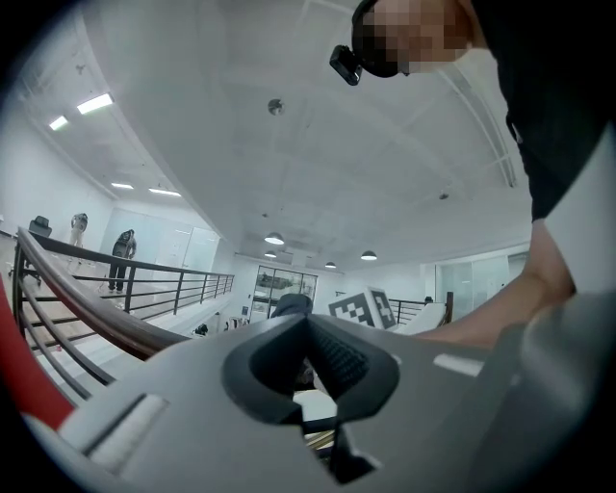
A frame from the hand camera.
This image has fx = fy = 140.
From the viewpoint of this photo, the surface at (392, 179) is 2.59m away.
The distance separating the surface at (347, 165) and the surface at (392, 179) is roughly 0.99m.
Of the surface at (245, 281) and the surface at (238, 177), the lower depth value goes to the surface at (238, 177).
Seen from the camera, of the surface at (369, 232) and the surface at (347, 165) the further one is the surface at (369, 232).
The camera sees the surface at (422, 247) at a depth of 3.48m.
